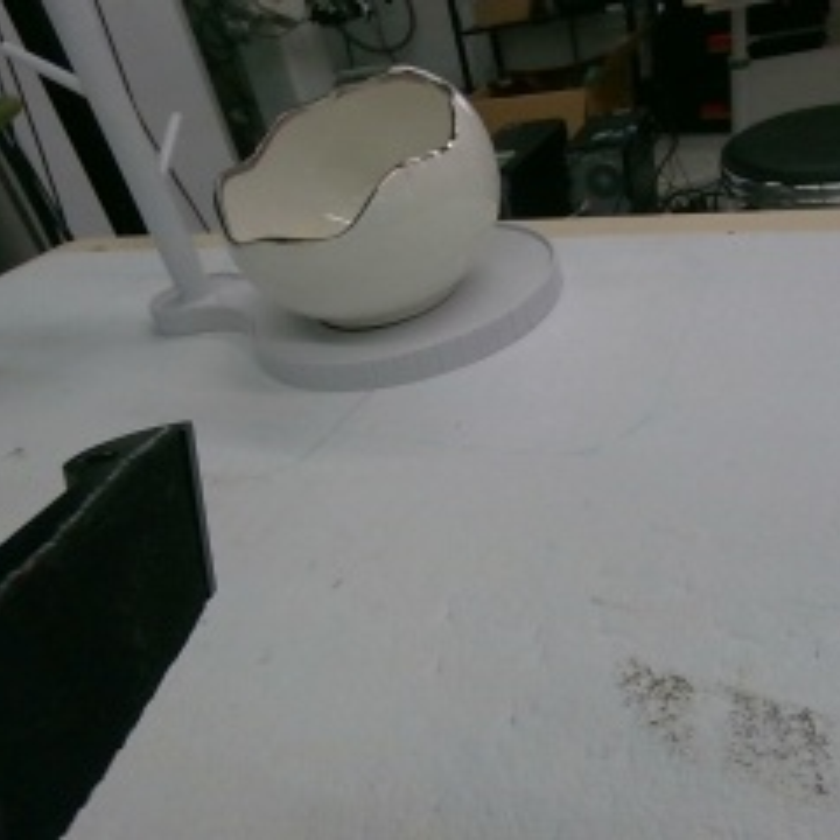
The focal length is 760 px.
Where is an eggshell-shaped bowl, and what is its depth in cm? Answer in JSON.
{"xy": [390, 138], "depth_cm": 37.3}
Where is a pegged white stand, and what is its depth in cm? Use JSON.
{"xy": [320, 358], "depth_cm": 35.6}
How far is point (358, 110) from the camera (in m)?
0.37
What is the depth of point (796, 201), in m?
1.03
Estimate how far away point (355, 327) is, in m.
0.36
